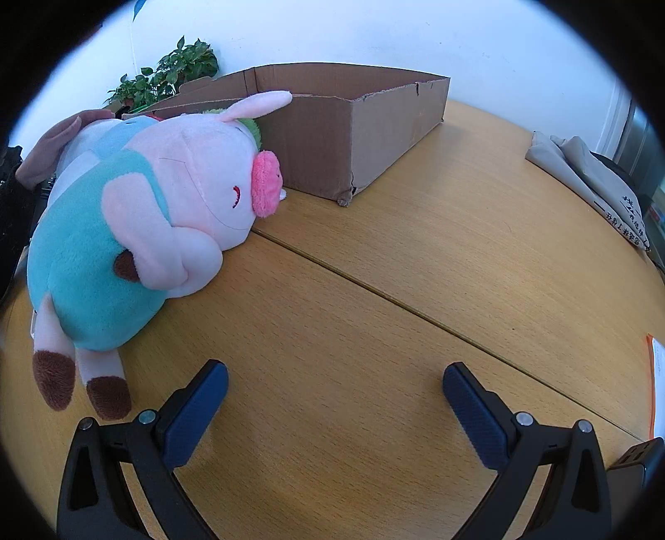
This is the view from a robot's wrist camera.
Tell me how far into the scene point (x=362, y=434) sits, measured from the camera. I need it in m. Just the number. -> 0.097
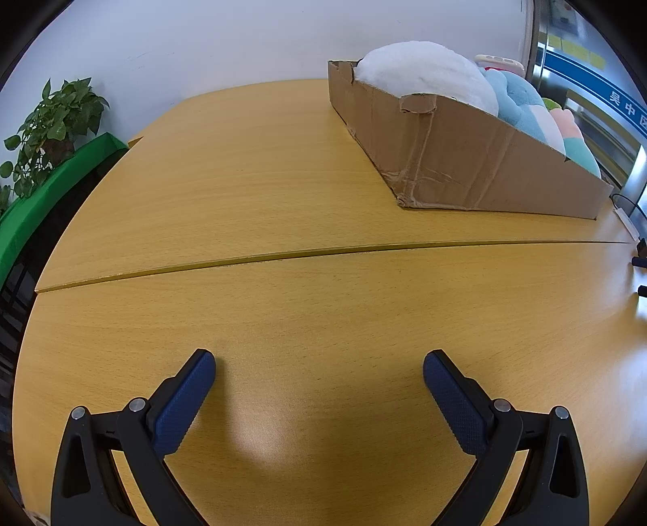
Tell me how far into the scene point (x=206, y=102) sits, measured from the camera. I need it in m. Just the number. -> 0.474
